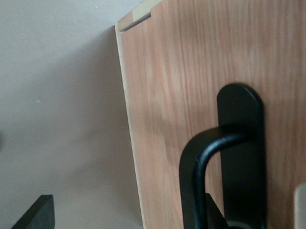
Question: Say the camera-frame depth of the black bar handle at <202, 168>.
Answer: 0.123 metres.

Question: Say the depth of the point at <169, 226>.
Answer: 0.283 metres.

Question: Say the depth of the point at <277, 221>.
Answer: 0.128 metres.

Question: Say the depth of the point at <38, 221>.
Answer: 0.123 metres.

